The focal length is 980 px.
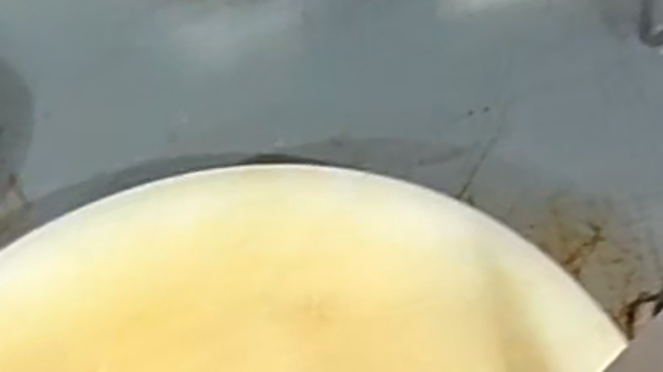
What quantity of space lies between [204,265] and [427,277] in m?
0.115

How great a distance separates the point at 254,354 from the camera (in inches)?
19.35

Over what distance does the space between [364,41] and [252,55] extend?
0.255ft

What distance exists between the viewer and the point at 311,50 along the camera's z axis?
67.2 centimetres

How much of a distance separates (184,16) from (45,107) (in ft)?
0.374

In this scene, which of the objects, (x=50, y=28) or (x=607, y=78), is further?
(x=50, y=28)

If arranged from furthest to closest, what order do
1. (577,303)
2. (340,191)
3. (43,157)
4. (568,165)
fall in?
1. (43,157)
2. (568,165)
3. (340,191)
4. (577,303)

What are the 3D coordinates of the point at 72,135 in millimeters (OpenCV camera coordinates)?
(-167, -34, 656)

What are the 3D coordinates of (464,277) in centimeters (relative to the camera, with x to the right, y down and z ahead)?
(6.8, 4.6, 49.2)

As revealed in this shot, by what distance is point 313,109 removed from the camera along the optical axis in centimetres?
64.7

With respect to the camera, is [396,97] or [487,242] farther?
[396,97]

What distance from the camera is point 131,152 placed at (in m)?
0.644

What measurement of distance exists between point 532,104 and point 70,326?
308mm

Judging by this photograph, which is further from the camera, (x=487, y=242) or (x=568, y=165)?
(x=568, y=165)

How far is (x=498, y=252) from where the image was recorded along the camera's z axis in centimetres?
49.7

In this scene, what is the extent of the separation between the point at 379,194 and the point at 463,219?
0.048 meters

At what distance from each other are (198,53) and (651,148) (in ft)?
1.026

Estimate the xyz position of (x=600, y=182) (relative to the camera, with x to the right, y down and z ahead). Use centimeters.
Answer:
(16.3, -0.2, 57.7)

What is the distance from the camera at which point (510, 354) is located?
1.532ft

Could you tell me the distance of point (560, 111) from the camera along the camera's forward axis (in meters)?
0.614

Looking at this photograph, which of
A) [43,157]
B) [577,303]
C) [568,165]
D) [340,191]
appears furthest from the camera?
[43,157]

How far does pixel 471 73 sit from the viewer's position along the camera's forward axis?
0.646m

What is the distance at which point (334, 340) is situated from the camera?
0.489 m
